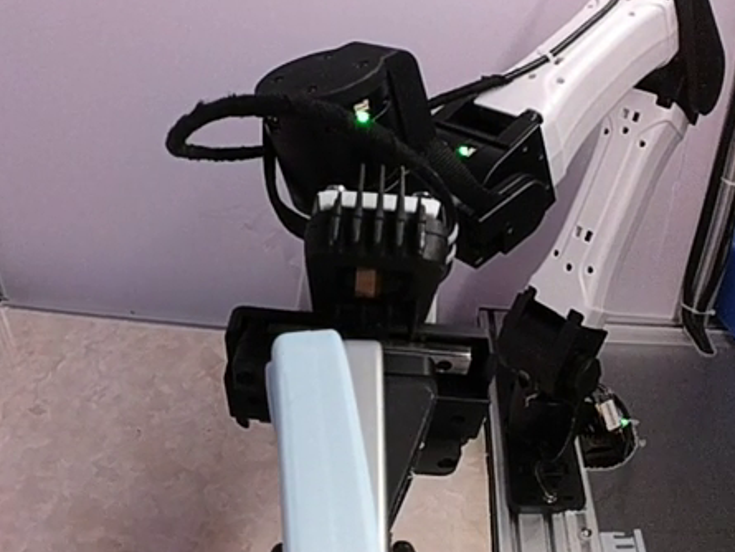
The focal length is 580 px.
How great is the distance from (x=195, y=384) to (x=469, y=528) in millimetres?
322

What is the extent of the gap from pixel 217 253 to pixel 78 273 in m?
0.226

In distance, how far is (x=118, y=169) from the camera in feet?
2.233

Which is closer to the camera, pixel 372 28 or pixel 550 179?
pixel 550 179

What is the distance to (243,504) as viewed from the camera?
18.32 inches

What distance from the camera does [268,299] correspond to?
0.756 m

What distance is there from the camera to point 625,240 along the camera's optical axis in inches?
16.98

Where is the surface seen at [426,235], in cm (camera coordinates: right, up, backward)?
(1.6, 1.1, -15.9)

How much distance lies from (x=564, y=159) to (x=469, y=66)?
0.312m

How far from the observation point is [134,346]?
65.1cm

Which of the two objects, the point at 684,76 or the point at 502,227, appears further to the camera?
the point at 684,76

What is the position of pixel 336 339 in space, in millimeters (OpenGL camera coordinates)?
(-5, -9, -86)

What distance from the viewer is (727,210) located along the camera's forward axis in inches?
23.81

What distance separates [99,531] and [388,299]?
0.408 metres

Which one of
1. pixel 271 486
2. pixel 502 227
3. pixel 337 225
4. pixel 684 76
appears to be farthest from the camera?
pixel 271 486

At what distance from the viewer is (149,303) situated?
0.776 metres

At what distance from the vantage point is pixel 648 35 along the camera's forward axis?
333 mm

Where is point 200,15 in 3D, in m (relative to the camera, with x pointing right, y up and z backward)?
(-0.180, 0.286, -0.579)

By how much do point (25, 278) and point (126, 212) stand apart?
234mm

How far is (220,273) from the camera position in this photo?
742mm

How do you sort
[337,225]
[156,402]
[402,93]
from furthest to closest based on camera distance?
[156,402]
[402,93]
[337,225]

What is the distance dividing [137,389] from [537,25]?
57.4 cm

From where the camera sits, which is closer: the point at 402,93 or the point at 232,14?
the point at 402,93
